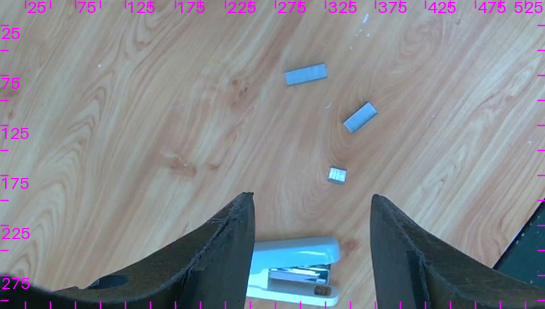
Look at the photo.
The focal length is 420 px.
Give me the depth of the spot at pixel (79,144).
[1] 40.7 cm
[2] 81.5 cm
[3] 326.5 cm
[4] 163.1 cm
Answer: [1] 40.7 cm
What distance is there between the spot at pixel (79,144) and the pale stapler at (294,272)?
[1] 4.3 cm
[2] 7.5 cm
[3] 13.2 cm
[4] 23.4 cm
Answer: [4] 23.4 cm
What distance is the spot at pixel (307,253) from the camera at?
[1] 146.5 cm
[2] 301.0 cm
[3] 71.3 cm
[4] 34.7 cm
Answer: [4] 34.7 cm
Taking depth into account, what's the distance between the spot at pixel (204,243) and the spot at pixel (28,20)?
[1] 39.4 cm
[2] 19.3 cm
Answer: [1] 39.4 cm
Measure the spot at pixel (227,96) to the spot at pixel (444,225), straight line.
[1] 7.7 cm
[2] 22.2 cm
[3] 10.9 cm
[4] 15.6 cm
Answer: [2] 22.2 cm
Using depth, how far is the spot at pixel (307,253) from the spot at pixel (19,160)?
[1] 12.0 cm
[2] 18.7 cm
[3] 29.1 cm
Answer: [3] 29.1 cm
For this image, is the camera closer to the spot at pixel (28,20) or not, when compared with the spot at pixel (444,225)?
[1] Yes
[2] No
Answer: [2] No
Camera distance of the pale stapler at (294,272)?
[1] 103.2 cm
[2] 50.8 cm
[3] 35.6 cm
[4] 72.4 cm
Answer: [3] 35.6 cm
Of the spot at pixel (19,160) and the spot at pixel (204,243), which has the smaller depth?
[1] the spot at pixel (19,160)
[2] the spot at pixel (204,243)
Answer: [2] the spot at pixel (204,243)
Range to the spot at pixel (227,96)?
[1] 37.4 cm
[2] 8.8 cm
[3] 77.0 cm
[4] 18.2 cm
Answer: [1] 37.4 cm
